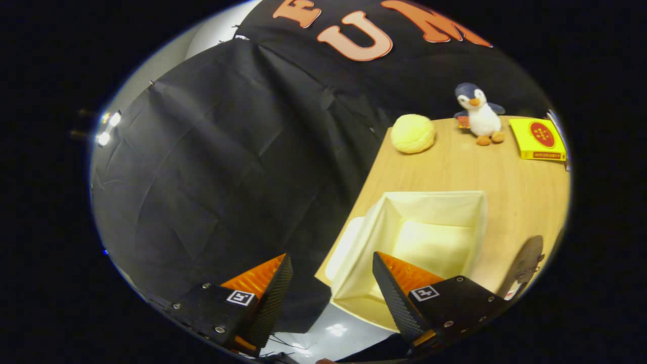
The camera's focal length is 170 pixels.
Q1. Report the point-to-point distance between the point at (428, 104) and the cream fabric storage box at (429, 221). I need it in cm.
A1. 62.5 cm

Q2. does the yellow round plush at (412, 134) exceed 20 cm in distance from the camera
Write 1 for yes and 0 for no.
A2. 1

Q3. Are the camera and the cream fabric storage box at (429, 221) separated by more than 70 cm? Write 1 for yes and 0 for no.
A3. 0

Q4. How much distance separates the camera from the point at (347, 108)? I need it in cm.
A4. 82.2 cm

